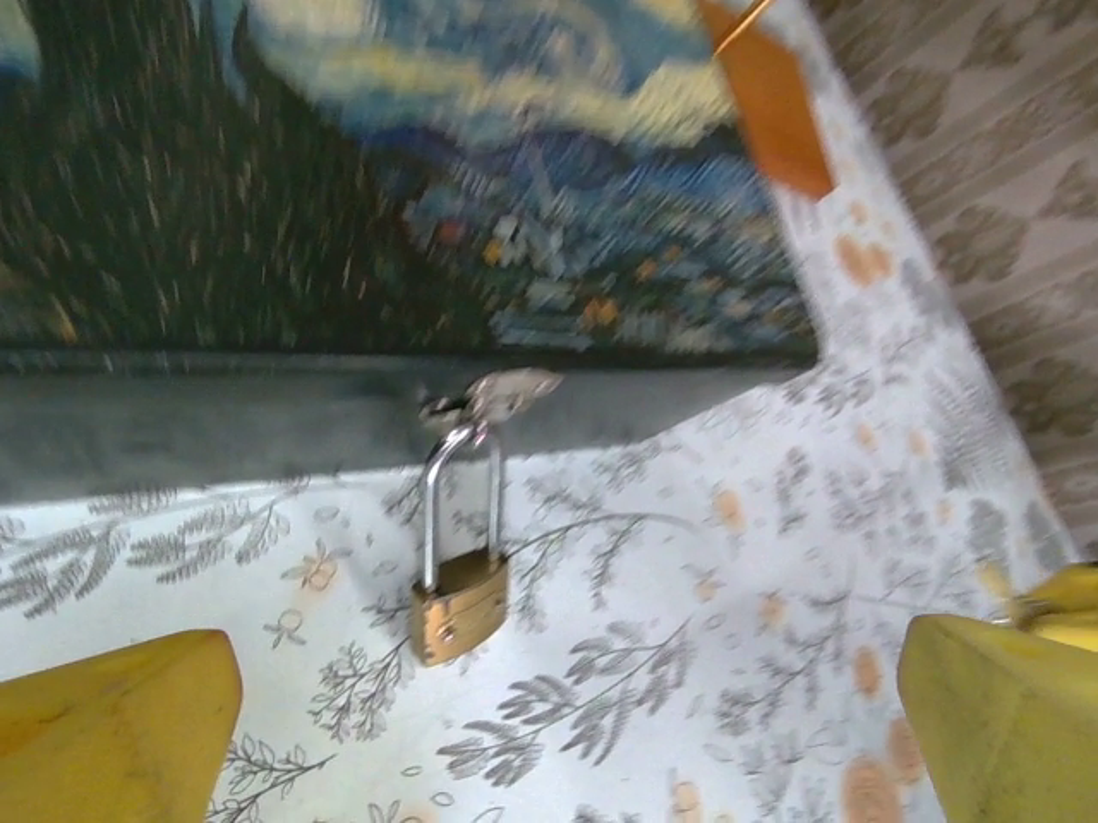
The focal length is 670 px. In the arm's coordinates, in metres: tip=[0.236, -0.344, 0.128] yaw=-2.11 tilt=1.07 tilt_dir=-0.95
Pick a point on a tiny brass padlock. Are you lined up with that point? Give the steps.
Tiny brass padlock: pixel (458, 604)
Going straight down, the gripper lands at: (319, 704)
Offset right in the image ≈ 0.027 m
Offset up in the image ≈ 0.025 m
Image right, in the arm's axes = (cos(yaw), sin(yaw)) = (cos(-2.11), sin(-2.11)) = (-0.513, -0.858)
Image up, in the arm's axes = (-sin(yaw), cos(yaw)) = (0.858, -0.513)
Move = offset right · image right + offset up · image up = 0.027 · (-0.513, -0.858) + 0.025 · (0.858, -0.513) = (0.008, -0.036) m
Target = tip + move = (0.236, -0.344) + (0.008, -0.036) = (0.244, -0.380) m
Distance to move = √(0.008² + (-0.036)²) = 0.037 m
Lined up (within 0.02 m)? 0.037 ≥ 0.02, so no
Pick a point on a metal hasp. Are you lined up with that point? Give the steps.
Metal hasp: pixel (489, 398)
Going straight down, the gripper lands at: (319, 704)
Offset right in the image ≈ 0.005 m
Offset up in the image ≈ 0.059 m
Image right, in the arm's axes = (cos(yaw), sin(yaw)) = (cos(-2.11), sin(-2.11)) = (-0.513, -0.858)
Image up, in the arm's axes = (-sin(yaw), cos(yaw)) = (0.858, -0.513)
Move = offset right · image right + offset up · image up = 0.005 · (-0.513, -0.858) + 0.059 · (0.858, -0.513) = (0.048, -0.035) m
Target = tip + move = (0.236, -0.344) + (0.048, -0.035) = (0.284, -0.379) m
Distance to move = √(0.048² + (-0.035)²) = 0.059 m
Lined up (within 0.02 m)? 0.059 ≥ 0.02, so no
